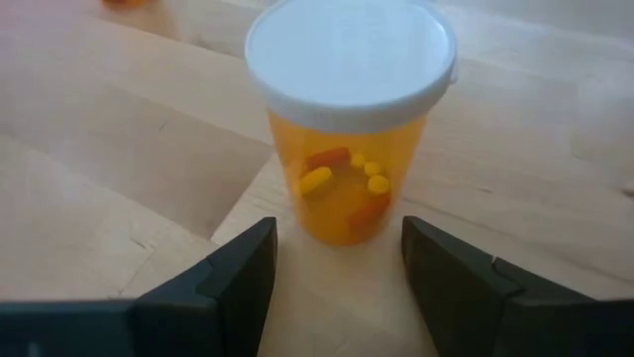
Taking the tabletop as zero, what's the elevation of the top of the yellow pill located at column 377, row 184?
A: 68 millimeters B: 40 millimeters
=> B
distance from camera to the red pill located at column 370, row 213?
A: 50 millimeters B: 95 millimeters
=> B
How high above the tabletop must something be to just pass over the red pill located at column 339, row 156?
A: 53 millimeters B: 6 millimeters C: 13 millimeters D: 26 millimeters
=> A
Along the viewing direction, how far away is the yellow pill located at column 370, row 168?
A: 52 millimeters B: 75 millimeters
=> B
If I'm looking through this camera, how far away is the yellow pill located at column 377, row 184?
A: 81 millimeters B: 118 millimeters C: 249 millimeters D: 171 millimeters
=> A
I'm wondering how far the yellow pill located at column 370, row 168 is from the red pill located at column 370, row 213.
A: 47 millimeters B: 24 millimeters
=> B
